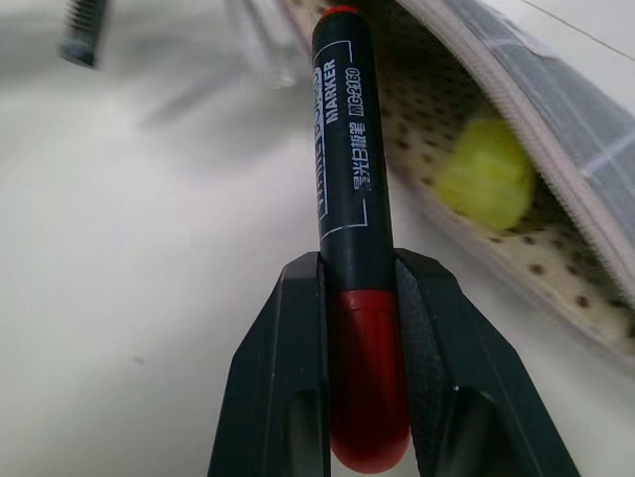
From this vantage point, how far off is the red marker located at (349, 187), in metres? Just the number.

0.098

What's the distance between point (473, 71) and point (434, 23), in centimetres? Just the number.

1.7

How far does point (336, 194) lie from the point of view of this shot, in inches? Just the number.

3.9

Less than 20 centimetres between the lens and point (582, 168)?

yep

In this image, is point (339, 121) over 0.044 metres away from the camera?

yep

